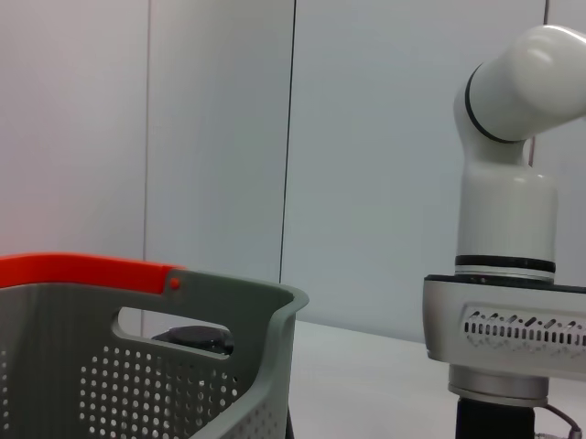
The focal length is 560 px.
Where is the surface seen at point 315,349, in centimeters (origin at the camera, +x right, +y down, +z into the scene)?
(4.1, 18.3, 80.3)

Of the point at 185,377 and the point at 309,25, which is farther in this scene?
the point at 309,25

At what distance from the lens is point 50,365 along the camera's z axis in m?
0.458

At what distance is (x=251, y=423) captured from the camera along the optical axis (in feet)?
0.922

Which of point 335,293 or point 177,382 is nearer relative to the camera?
point 177,382

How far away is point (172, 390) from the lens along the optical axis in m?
0.434

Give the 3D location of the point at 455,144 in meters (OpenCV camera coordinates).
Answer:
(0.255, -0.120, 0.849)

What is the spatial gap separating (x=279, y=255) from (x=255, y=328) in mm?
567

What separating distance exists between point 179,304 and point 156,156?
25.5 cm

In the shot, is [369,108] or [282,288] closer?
[282,288]

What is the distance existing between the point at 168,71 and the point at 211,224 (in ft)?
0.698

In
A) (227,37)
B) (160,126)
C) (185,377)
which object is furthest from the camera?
(227,37)

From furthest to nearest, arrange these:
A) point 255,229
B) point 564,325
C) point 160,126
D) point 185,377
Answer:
point 255,229
point 160,126
point 185,377
point 564,325

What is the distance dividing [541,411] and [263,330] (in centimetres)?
41.6

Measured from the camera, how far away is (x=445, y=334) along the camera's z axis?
0.372m

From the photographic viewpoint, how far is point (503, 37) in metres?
0.816

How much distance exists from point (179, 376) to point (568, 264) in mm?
607

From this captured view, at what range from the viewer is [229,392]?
1.352 ft

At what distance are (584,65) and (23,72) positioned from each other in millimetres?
422

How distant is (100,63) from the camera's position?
0.548m

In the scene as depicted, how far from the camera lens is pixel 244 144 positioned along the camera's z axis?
2.690 ft

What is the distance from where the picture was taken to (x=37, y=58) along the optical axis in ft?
1.578

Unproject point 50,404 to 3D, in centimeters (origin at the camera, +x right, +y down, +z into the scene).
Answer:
(-19.2, 14.8, 45.9)
